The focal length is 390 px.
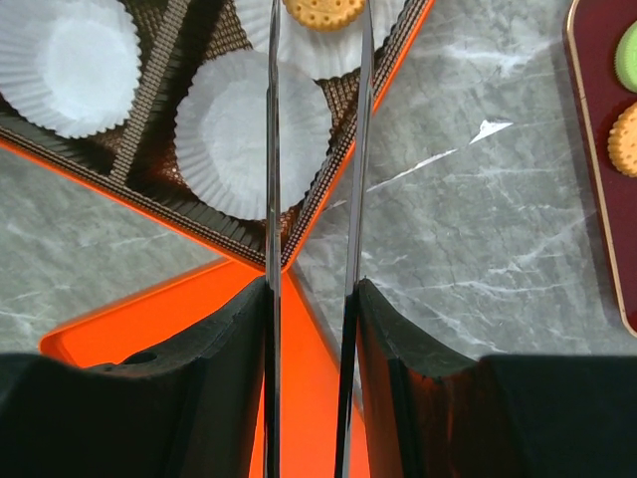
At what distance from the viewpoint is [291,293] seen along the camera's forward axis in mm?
281

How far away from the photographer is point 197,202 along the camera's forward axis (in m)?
0.24

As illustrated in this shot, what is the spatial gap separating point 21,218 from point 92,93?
110mm

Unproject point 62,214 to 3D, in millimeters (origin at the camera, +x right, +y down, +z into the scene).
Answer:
(-185, -16, 271)

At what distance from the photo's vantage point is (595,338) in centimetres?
28.7

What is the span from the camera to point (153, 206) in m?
0.22

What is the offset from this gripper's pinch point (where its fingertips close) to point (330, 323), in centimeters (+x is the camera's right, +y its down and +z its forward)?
(0.9, 4.5, 14.1)

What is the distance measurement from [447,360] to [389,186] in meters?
0.20

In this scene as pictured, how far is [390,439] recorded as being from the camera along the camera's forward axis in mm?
64

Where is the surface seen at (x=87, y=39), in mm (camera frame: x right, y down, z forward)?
(-141, -117, 229)

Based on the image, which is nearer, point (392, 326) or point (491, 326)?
point (392, 326)

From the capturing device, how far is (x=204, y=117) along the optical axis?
237mm

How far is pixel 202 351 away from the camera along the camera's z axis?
7.9 cm

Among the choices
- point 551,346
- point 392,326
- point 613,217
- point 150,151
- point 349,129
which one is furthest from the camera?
point 551,346

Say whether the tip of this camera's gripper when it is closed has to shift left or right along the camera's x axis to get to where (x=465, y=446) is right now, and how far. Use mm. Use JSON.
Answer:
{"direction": "right", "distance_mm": 19}

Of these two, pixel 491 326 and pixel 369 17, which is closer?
pixel 369 17

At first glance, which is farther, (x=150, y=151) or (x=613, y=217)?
(x=613, y=217)

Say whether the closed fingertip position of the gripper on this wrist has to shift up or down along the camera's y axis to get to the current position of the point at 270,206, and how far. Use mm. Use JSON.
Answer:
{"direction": "up", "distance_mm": 38}

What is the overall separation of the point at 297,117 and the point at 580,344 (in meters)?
0.26

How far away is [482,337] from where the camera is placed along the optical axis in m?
0.29

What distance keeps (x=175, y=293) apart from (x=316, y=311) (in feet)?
0.34

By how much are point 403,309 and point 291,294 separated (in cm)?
8.2

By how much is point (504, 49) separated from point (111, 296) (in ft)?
1.03

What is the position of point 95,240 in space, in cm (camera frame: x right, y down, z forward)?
(-16.4, 0.3, 27.6)

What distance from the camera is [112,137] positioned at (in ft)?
0.79

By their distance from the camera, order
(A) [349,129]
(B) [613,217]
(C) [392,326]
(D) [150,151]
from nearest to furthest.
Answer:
(C) [392,326] → (A) [349,129] → (D) [150,151] → (B) [613,217]

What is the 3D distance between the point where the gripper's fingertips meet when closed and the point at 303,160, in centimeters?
11.1
